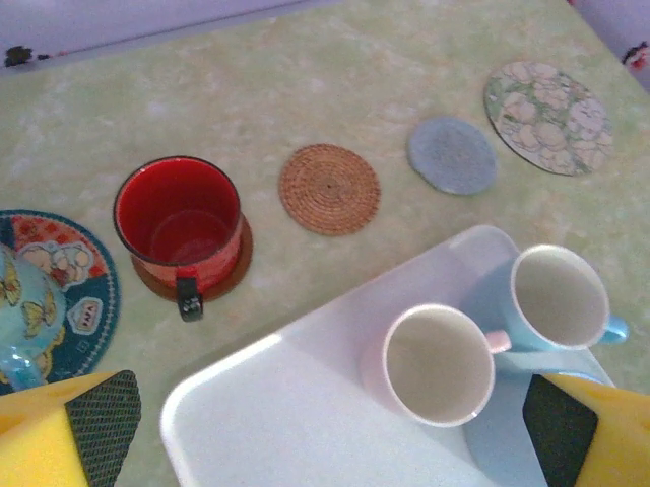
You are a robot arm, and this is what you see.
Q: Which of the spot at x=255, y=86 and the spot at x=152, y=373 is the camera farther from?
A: the spot at x=255, y=86
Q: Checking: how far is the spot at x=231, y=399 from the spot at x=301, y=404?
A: 6 cm
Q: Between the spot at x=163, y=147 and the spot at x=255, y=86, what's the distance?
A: 13 cm
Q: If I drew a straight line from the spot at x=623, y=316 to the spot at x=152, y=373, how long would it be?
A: 48 cm
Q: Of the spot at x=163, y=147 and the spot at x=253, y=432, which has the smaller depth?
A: the spot at x=253, y=432
